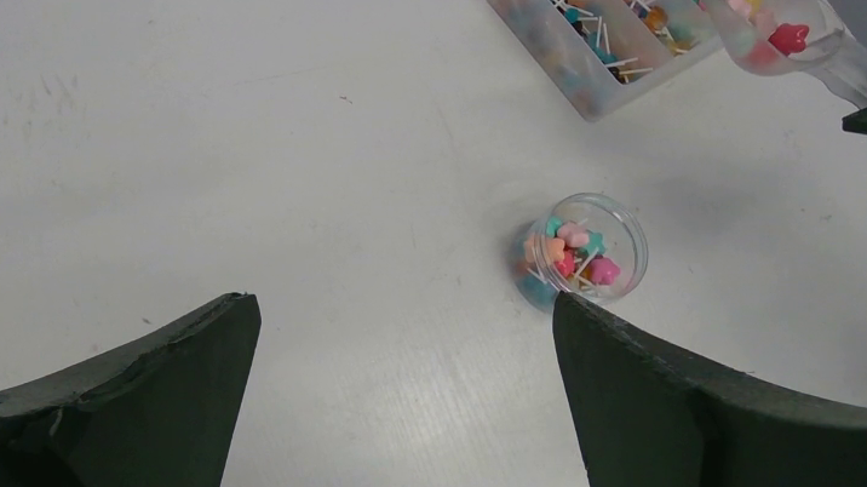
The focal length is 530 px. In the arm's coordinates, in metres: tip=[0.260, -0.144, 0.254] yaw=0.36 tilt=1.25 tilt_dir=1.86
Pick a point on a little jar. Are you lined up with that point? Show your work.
Little jar: at (576, 253)
Going straight down, the gripper lands at: (332, 386)
Offset right in the image ≈ 0.178 m
Offset up in the image ≈ 0.099 m
Image right, in the arm's axes = (cos(yaw), sin(yaw)) = (cos(0.36), sin(0.36)) = (0.936, 0.352)
Image up, in the arm's axes = (-sin(yaw), cos(yaw)) = (-0.352, 0.936)
Move = offset right × image right + offset up × image up = 0.178 × (0.936, 0.352) + 0.099 × (-0.352, 0.936) = (0.132, 0.155) m
Target = tip + move = (0.260, -0.144) + (0.132, 0.155) = (0.392, 0.011) m
Length of the move = √(0.132² + 0.155²) = 0.204 m
Lined up (within 0.02 m)? 0.204 ≥ 0.02, so no
